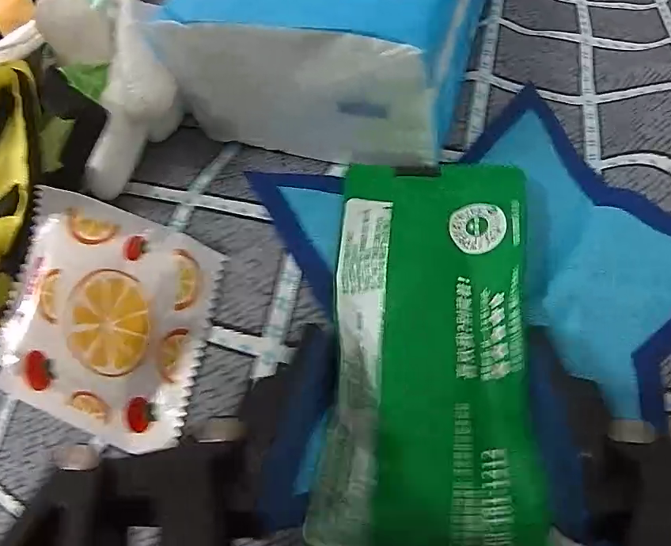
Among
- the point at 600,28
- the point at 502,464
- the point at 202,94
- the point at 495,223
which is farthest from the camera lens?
the point at 600,28

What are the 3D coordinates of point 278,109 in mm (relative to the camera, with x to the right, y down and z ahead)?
(-19, -50, 145)

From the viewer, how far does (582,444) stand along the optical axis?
0.238 feet

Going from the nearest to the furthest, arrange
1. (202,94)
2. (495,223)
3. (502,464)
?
(502,464) < (495,223) < (202,94)

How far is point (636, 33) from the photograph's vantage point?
0.17 meters

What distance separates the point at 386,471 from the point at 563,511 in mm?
46

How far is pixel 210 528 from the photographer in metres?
0.06

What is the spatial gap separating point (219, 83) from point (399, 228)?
73 mm

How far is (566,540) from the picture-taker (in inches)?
3.74

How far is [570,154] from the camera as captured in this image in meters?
0.15

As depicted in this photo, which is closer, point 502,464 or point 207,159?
point 502,464

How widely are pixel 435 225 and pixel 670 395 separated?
0.264 ft

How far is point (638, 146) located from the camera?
0.14 meters

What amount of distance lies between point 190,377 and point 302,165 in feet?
0.26

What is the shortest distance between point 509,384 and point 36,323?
0.13 metres

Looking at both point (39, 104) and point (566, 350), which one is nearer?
point (566, 350)

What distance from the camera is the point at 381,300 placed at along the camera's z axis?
126 mm

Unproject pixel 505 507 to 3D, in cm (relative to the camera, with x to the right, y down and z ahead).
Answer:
(3.5, 5.4, 9.6)

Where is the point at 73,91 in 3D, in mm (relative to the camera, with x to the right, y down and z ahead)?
(-92, -57, 141)

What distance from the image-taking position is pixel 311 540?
0.334 feet

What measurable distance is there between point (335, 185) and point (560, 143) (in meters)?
0.08

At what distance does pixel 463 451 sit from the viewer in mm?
104

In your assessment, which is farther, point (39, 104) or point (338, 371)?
point (39, 104)
